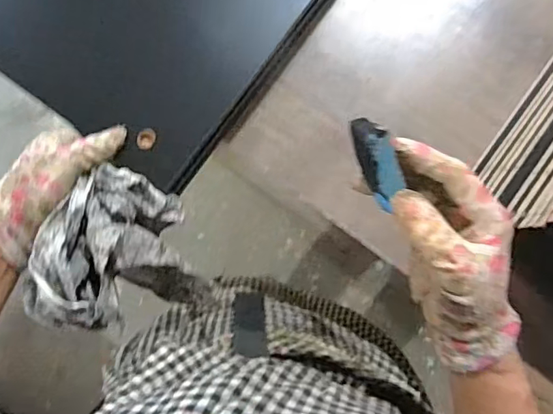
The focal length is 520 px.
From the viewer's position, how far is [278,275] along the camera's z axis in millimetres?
1404

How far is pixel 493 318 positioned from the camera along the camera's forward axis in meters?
0.330

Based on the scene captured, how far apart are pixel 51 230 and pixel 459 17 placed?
443 mm

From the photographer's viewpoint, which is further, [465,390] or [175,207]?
[175,207]

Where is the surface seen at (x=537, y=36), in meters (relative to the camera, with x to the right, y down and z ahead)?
(0.270, -0.176, 0.531)

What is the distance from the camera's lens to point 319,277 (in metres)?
1.379

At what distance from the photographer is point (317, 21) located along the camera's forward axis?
53.4 centimetres

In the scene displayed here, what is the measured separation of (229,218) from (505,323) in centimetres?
110.5

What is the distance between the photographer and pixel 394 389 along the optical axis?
468 mm

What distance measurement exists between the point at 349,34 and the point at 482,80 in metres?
0.144

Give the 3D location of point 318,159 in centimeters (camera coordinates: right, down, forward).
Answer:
(4.2, -4.8, 51.4)

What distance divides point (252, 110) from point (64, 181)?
0.199 m

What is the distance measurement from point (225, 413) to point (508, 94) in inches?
16.71

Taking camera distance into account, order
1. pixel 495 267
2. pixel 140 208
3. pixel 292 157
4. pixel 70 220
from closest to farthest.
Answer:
pixel 495 267
pixel 70 220
pixel 140 208
pixel 292 157

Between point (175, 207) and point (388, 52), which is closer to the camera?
point (175, 207)

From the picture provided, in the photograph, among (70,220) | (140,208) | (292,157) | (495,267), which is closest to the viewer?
(495,267)

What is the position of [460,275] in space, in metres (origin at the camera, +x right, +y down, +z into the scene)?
(0.108, 0.040, 0.310)

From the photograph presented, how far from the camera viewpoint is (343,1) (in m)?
0.537

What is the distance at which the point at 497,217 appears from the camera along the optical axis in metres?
0.325

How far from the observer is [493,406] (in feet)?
1.116

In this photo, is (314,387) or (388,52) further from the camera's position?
(388,52)

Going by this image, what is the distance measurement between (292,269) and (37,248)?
1.052 meters

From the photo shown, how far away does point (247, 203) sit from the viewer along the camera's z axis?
1.403 meters
